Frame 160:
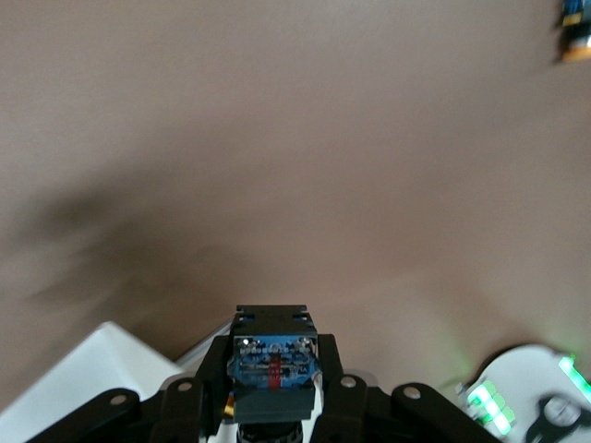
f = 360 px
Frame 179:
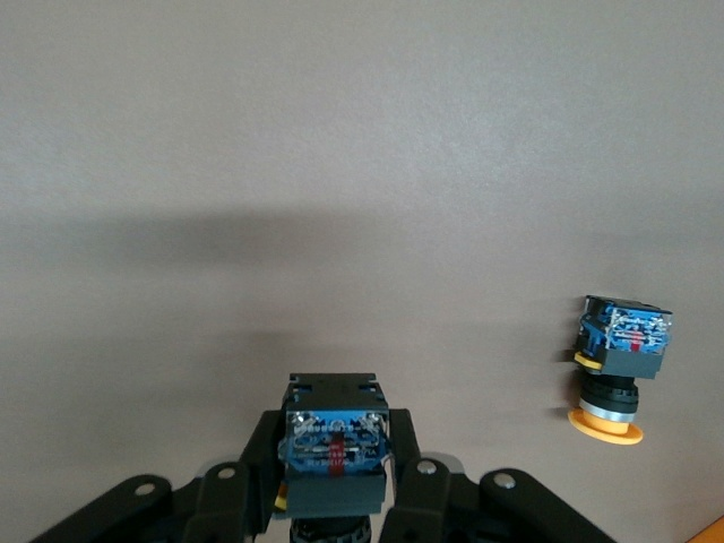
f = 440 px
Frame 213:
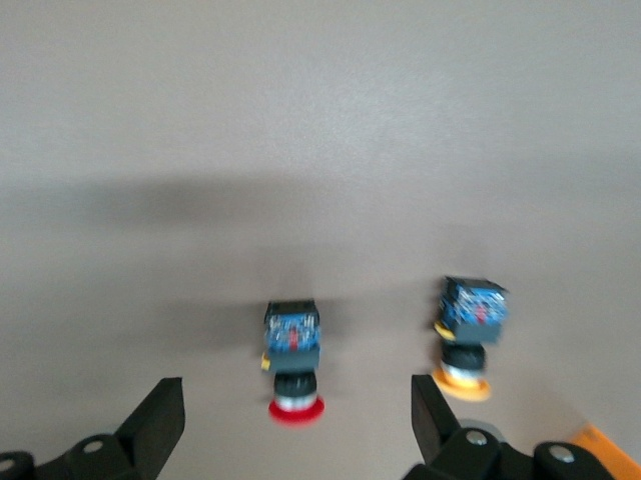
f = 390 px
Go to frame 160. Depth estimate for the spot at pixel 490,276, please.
Roughly 54.8 cm.
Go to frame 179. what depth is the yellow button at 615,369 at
Roughly 22.8 cm.
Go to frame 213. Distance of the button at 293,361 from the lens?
Roughly 24.0 cm.
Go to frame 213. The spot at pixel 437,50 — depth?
Roughly 23.5 cm.
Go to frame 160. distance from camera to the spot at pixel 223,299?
Roughly 51.4 cm.
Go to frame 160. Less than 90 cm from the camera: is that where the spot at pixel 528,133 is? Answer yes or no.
Yes.
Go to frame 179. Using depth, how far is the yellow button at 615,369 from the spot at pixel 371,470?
Roughly 15.7 cm.
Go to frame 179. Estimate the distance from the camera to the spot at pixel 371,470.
Roughly 14.1 cm.
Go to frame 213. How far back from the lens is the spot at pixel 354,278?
Roughly 26.1 cm.
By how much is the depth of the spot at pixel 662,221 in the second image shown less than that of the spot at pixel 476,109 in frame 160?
19.2 cm.
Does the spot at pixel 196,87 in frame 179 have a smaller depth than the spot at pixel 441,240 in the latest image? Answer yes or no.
Yes.
